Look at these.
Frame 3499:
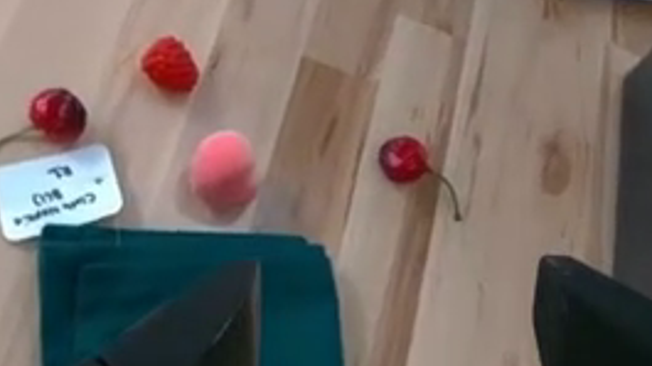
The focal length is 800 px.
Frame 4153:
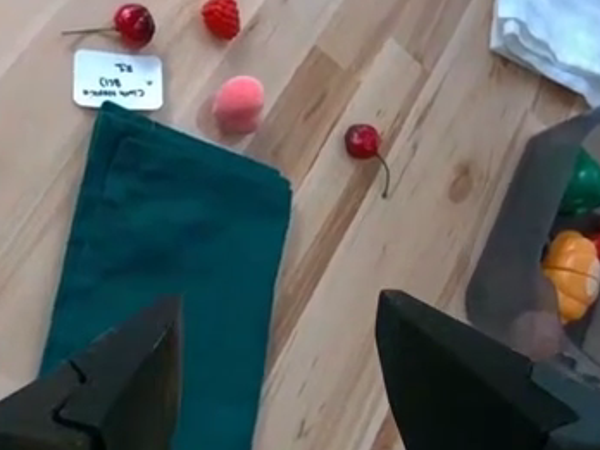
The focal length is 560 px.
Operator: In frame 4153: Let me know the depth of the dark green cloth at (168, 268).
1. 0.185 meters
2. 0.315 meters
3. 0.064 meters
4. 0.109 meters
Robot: 2. 0.315 meters
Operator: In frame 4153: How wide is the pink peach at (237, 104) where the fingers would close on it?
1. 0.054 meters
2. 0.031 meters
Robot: 2. 0.031 meters
